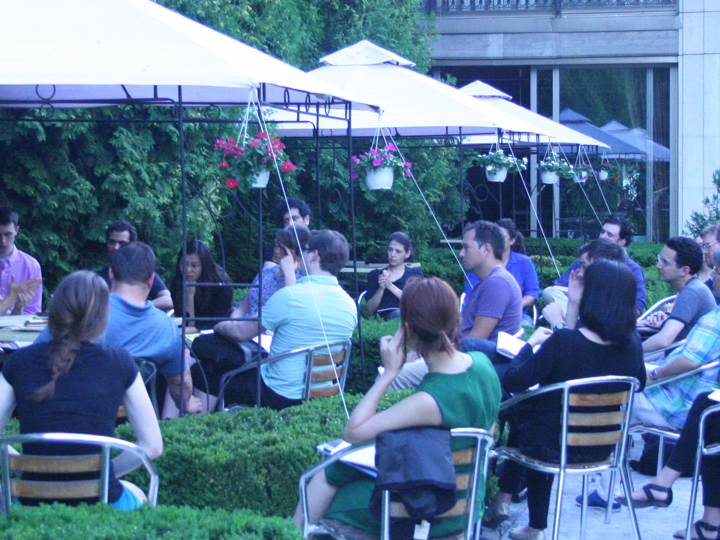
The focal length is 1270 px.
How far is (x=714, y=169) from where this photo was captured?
20.7 meters

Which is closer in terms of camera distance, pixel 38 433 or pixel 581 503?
pixel 38 433

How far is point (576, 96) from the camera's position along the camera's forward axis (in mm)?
21503

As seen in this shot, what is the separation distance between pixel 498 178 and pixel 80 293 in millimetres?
12201

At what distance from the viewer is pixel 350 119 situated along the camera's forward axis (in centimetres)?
942

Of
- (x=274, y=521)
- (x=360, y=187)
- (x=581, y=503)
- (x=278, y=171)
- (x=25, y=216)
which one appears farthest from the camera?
(x=360, y=187)

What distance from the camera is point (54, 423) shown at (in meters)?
4.40

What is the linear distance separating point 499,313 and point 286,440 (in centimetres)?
231

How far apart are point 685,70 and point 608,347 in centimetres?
1568

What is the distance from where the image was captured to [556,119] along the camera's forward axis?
70.1ft

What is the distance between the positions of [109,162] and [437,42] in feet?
35.3

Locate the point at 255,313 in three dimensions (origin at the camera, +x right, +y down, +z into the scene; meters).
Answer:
(-0.72, 0.29, 8.66)

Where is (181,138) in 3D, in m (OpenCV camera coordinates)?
(-0.96, -0.71, 6.81)

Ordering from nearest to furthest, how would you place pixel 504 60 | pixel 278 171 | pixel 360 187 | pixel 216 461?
pixel 216 461 < pixel 278 171 < pixel 360 187 < pixel 504 60

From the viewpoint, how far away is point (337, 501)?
4.60 meters

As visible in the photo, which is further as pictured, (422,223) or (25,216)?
(422,223)

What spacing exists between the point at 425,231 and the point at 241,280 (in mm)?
3959

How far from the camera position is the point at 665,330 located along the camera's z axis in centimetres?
747

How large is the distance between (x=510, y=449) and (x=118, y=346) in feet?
6.39

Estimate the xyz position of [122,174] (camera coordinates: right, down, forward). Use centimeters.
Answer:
(-221, -89, 1176)

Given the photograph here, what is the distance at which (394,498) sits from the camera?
4.36 m

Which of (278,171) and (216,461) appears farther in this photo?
(278,171)

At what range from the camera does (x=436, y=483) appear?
13.9 feet
